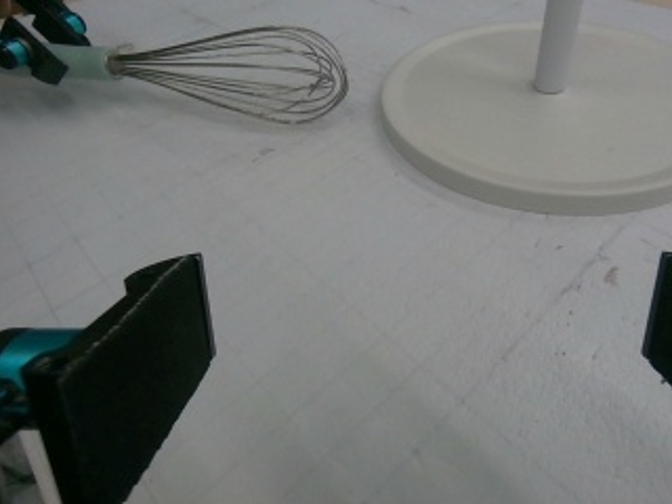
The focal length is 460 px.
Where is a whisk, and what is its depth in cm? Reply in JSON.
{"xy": [265, 70], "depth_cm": 35.2}
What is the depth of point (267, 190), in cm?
25.0
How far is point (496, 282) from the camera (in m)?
0.195
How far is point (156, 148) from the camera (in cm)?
28.9
